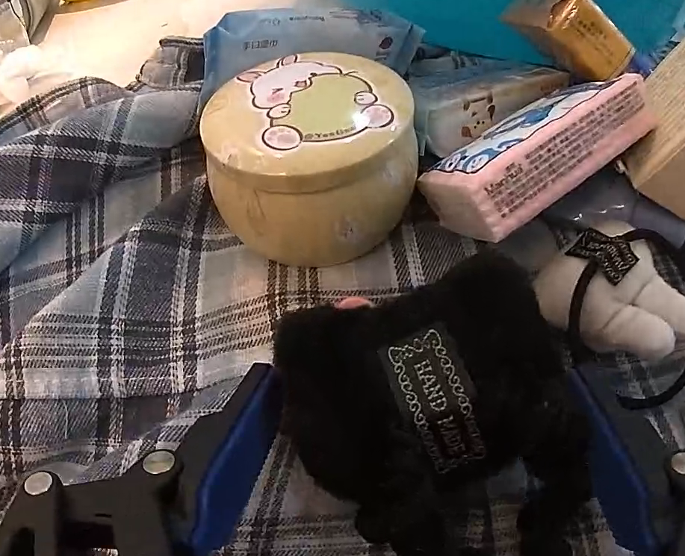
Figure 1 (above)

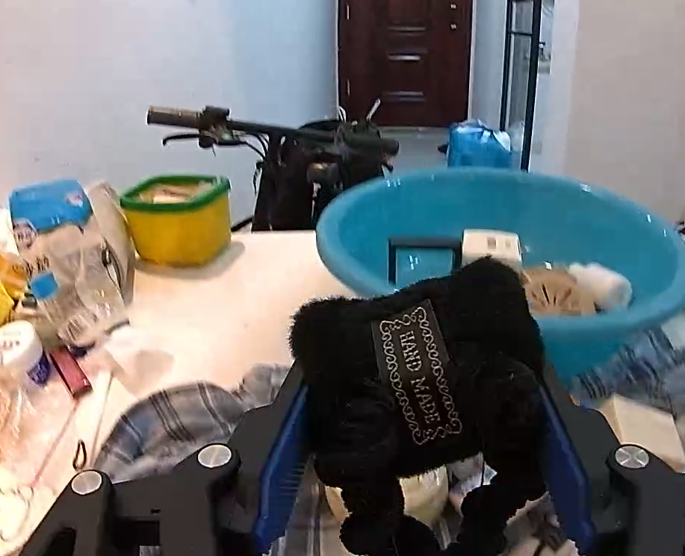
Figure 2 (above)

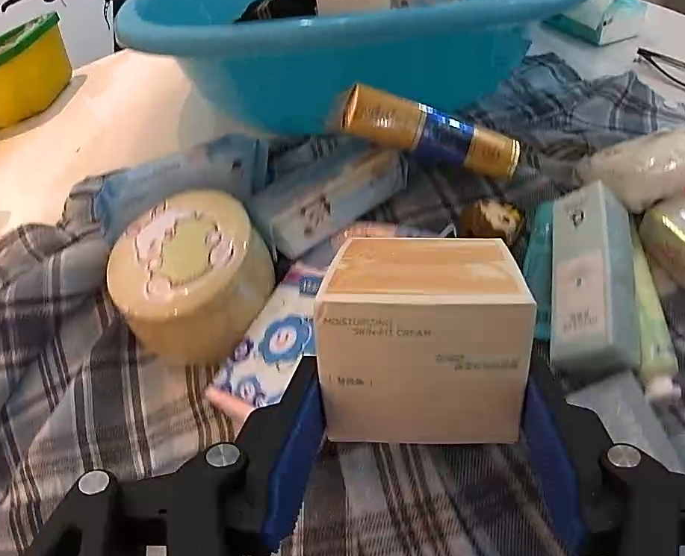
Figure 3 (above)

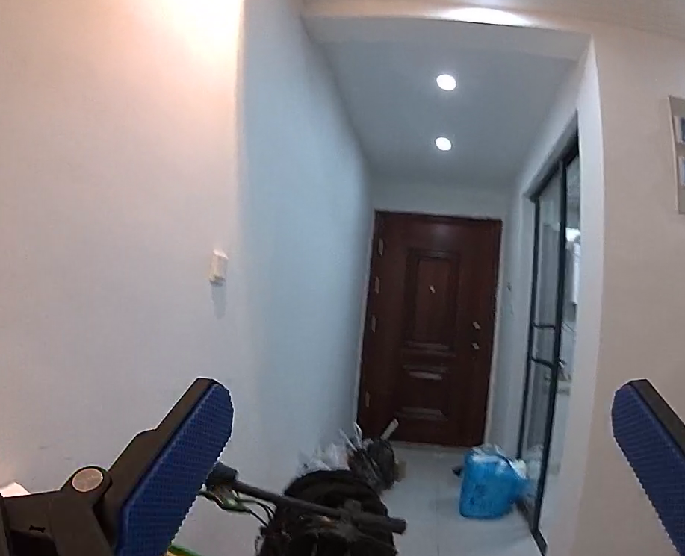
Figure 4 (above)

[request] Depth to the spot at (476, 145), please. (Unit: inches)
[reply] 122.3 inches
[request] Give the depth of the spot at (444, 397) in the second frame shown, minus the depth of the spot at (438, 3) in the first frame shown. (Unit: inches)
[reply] -3.9 inches
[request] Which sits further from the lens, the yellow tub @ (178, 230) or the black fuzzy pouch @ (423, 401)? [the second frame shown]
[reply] the yellow tub
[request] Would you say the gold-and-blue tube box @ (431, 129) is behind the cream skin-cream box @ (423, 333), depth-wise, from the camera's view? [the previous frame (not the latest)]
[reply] yes
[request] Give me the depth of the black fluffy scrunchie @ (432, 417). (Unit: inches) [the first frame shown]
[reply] 3.5 inches
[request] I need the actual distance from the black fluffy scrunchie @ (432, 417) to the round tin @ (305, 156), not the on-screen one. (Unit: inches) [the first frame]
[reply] 2.9 inches
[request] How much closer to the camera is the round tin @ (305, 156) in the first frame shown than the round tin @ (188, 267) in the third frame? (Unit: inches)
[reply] 2.1 inches
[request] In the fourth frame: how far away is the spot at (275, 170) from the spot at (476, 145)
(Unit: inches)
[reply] 73.6 inches
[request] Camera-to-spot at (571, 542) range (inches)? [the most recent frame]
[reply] 52.3 inches
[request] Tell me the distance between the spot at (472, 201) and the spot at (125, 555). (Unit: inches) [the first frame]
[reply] 4.4 inches
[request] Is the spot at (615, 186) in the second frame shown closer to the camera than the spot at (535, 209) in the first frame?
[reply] no
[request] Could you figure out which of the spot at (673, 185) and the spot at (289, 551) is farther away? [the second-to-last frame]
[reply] the spot at (673, 185)
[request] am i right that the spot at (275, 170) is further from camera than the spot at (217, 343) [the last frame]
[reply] yes
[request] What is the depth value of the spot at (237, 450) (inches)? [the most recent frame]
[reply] 63.7 inches
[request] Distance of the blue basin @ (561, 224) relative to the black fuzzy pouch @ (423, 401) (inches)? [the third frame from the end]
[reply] 18.3 inches
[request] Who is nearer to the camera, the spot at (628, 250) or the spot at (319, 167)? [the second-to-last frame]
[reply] the spot at (628, 250)
